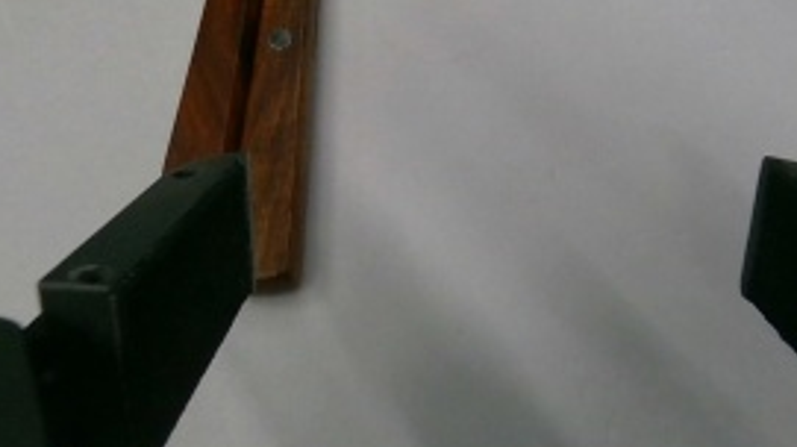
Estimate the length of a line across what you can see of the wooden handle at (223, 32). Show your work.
Actual size ≈ 1.4 cm
Edges: (201, 27), (255, 41)
Apparent size = √((255 - 201)² + (41 - 27)²) = 56 px
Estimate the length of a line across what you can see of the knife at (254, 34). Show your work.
Actual size ≈ 2.9 cm
Edges: (202, 31), (316, 39)
Apparent size = √((316 - 202)² + (39 - 31)²) = 114 px
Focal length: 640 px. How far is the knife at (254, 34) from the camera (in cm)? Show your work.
Distance = focal length · actual size / apparent size = 640 · 2.9 / 114 = 16.3 cm
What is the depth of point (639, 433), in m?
0.112
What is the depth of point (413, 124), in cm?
15.0
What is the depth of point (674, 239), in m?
0.130
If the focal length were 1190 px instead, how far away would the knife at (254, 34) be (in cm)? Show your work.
Distance = focal length · actual size / apparent size = 1190 · 2.9 / 114 = 30.3 cm
